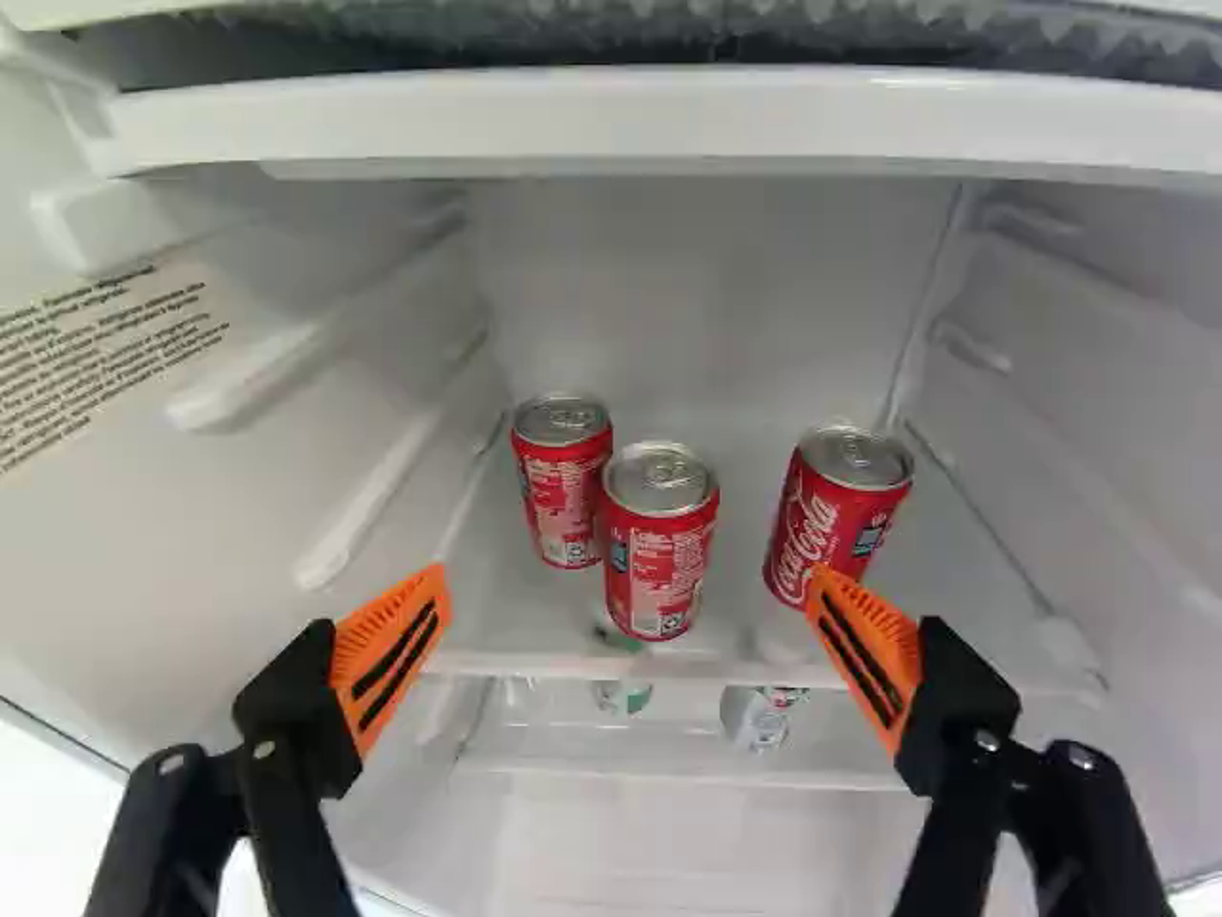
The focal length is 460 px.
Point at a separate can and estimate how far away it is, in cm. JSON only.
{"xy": [659, 491], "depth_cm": 20.8}
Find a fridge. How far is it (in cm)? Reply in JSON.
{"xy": [316, 234], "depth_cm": 19.8}
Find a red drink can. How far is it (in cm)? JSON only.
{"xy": [850, 476], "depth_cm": 21.7}
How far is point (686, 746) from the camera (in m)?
0.388
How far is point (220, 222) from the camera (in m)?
0.152
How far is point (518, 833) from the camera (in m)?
0.493
